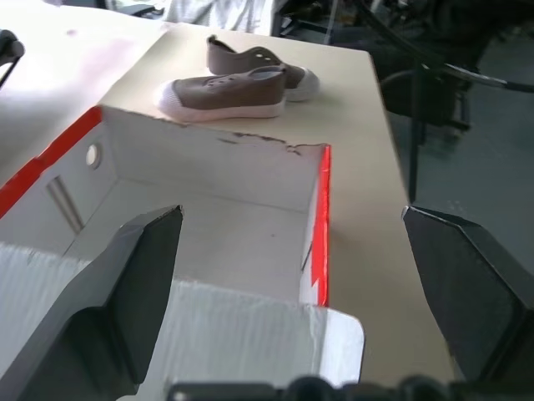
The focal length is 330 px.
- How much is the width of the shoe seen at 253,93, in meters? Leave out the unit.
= 0.050
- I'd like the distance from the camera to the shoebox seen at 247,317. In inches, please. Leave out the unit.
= 6.7
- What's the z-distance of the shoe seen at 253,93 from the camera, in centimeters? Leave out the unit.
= 39.5
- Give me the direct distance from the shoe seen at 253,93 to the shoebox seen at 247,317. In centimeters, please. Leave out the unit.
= 29.3
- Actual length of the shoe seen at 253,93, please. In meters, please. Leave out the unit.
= 0.158
